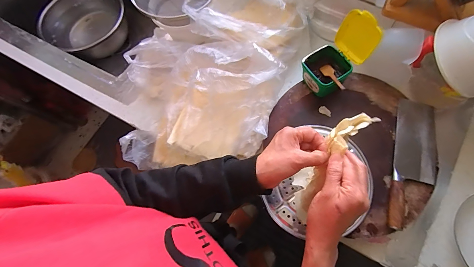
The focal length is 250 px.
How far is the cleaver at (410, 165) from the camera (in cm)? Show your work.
Edges: (411, 100), (400, 230)
Physical span ~ 29.2 cm
Apparent span = sqrt((411 - 400)**2 + (230 - 100)**2) = 130 px
Depth = focal length * physical span / apparent span = 250 * 29.2 / 130 = 56.2 cm
